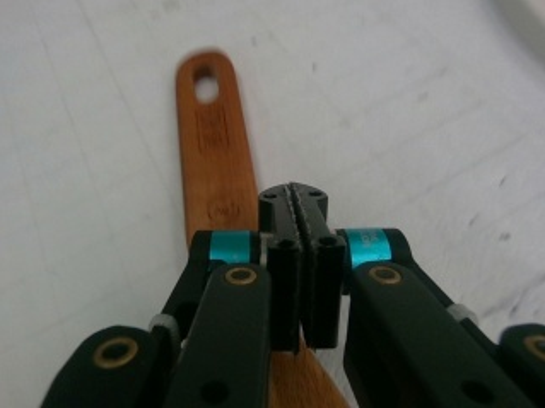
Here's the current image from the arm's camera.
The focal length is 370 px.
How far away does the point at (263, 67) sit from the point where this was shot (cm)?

It's roughly 15.4 centimetres from the lens.

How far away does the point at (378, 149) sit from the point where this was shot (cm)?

It's roughly 13.2 centimetres from the lens.

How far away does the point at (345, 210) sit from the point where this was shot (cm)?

It's roughly 12.1 centimetres from the lens.

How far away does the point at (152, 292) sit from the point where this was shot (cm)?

It's roughly 11.2 centimetres from the lens.

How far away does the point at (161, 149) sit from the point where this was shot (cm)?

It's roughly 13.7 centimetres from the lens.

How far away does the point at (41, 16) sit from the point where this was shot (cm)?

It's roughly 18.1 centimetres from the lens.

